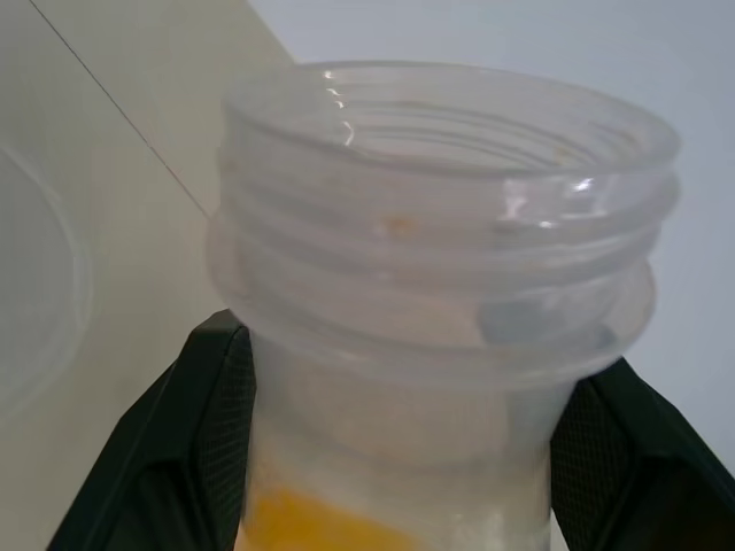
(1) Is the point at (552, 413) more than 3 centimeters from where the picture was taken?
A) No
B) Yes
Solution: B)
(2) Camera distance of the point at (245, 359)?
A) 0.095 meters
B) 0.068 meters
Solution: B)
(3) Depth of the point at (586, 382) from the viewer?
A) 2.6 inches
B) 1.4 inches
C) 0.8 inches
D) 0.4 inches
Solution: A)
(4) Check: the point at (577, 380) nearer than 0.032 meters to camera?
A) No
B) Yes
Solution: A)
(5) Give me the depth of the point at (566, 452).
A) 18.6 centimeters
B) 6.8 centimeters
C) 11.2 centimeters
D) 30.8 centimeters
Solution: B)
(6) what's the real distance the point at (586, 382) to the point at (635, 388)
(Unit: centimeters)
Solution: 1.4 centimeters
